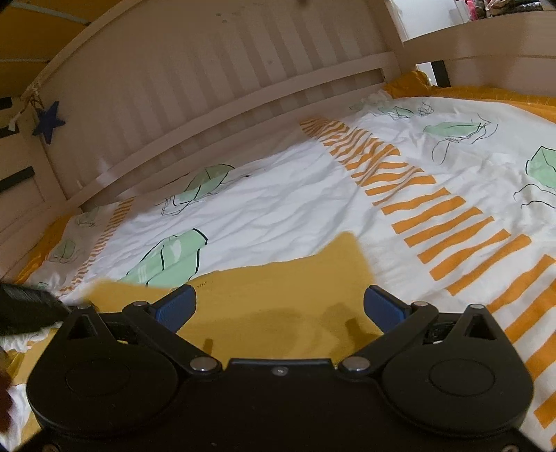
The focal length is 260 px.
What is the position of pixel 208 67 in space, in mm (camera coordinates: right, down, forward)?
(-318, -704, 947)

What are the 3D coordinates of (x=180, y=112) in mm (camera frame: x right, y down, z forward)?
(-453, -523, 1021)

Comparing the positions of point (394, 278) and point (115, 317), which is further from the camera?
point (394, 278)

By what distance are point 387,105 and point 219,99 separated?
0.705m

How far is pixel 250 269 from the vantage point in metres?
0.295

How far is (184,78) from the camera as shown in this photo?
0.955m

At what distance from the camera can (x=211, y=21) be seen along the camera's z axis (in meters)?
0.849

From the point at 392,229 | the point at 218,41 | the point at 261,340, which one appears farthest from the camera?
the point at 218,41

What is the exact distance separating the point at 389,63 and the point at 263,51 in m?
0.556

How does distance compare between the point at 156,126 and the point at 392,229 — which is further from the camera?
the point at 156,126

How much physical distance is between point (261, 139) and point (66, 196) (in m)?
1.177

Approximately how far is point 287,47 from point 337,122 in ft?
1.746

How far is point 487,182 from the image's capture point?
0.241 metres

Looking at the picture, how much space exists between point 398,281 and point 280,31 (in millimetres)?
1145

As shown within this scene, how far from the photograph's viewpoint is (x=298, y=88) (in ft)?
3.220

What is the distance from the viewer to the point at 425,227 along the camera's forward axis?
0.236 meters

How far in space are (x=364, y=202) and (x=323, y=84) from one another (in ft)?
2.950

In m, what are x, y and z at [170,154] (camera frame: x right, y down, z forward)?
(-0.512, -0.342, 1.093)

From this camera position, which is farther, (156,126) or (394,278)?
(156,126)

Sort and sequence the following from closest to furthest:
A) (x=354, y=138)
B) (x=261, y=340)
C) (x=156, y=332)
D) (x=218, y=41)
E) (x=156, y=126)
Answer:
(x=156, y=332) → (x=261, y=340) → (x=354, y=138) → (x=218, y=41) → (x=156, y=126)

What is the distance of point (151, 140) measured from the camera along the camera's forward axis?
1.060 meters

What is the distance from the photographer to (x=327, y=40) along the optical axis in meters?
0.916

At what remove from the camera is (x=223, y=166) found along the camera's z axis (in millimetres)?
868
